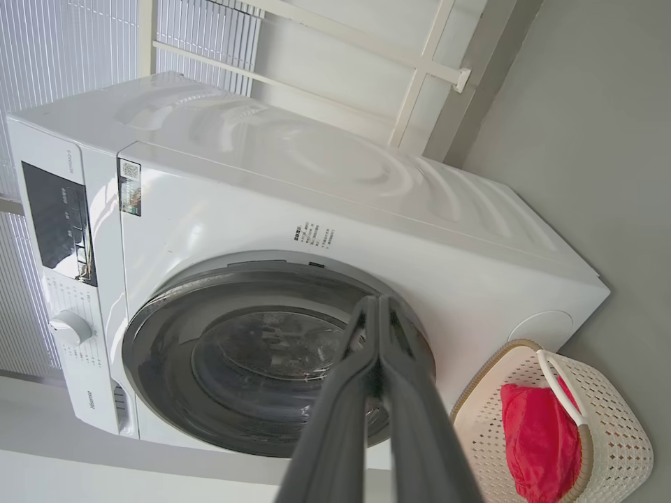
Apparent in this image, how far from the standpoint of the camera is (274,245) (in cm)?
46.5

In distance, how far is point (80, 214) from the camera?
0.459m

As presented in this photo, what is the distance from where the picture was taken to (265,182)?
0.473m

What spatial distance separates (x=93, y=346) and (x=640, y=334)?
2.835ft

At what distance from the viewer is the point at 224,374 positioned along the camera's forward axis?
24.73 inches

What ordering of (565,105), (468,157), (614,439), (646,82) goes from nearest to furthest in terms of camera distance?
(614,439), (646,82), (565,105), (468,157)

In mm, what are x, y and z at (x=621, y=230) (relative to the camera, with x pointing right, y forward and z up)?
(509, 562, 40)

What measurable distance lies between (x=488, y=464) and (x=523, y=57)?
48.31 inches

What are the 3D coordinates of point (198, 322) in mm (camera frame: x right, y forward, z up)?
(-197, 505, -103)

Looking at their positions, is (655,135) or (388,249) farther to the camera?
(655,135)

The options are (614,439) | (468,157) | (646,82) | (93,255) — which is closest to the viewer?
(614,439)

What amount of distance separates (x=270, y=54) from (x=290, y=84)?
113 millimetres

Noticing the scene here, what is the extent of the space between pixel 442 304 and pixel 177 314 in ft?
1.229

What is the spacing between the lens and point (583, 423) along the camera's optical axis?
367mm

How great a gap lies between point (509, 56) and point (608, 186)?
70.8 centimetres

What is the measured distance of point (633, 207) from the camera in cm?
55.2

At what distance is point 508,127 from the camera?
108.7 centimetres

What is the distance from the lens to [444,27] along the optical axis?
1.212 m

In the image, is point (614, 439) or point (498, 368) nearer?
point (614, 439)

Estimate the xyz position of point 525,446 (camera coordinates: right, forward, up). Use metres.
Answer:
(0.292, 0.474, -0.300)

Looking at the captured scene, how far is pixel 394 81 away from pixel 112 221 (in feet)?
3.785

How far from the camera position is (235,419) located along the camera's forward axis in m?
0.643

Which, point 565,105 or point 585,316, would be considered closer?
point 585,316
